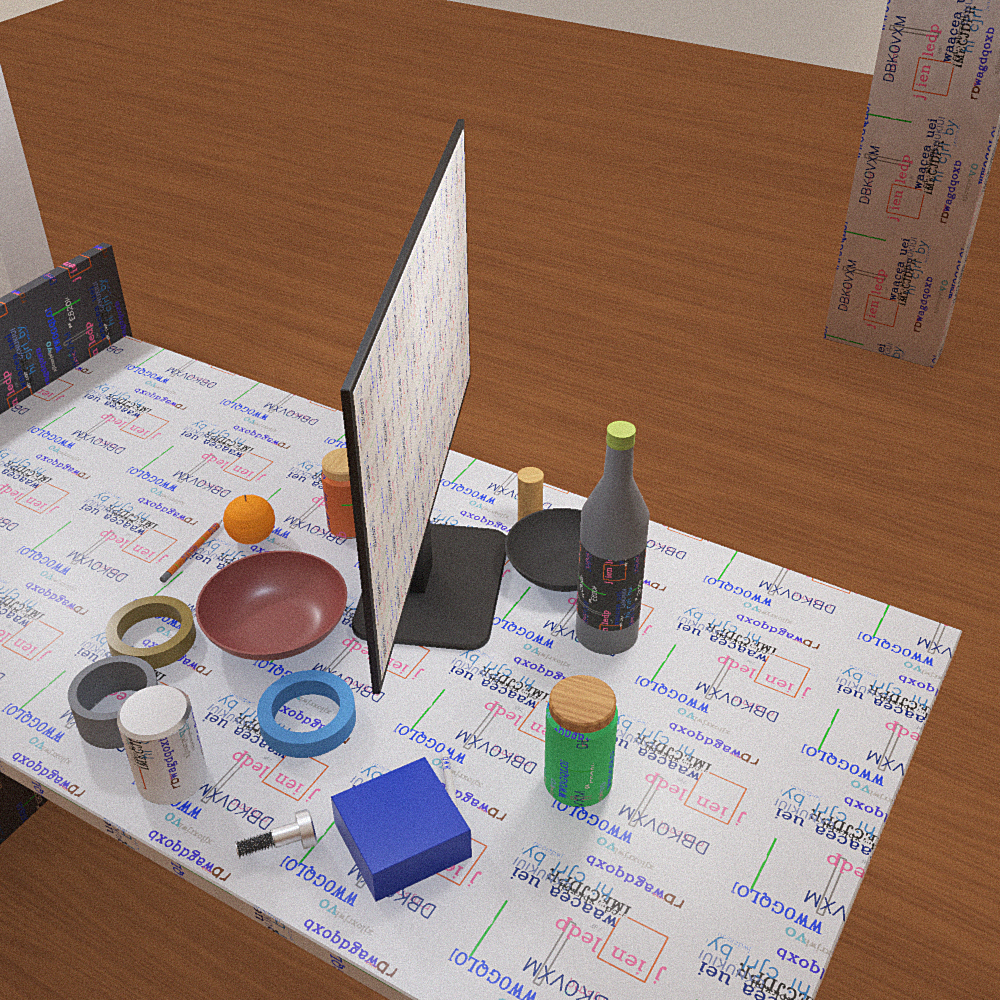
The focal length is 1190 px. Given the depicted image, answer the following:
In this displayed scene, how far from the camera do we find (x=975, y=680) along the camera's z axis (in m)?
2.41

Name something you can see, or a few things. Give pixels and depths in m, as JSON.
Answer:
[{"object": "bowl", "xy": [271, 604], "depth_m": 1.478}, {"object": "can", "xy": [162, 744], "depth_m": 1.188}]

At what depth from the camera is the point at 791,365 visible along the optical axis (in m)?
3.34

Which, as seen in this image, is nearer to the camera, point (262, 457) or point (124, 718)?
point (124, 718)

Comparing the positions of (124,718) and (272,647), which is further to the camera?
(272,647)

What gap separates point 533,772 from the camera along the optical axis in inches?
50.37

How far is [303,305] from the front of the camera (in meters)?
3.62

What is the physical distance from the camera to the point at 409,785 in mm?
1210

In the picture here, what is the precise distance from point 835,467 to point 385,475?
206.2 centimetres

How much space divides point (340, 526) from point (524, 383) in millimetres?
1773

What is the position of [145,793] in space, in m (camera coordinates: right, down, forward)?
(-0.369, 0.306, 1.240)

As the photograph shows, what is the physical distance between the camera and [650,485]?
2919 millimetres

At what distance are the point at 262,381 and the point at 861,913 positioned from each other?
2073 millimetres

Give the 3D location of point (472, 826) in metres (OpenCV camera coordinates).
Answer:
(-0.028, 0.336, 1.226)

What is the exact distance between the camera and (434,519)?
1.61 meters

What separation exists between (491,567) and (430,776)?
0.37 metres

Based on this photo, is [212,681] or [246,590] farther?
[246,590]

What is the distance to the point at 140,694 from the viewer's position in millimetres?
1223
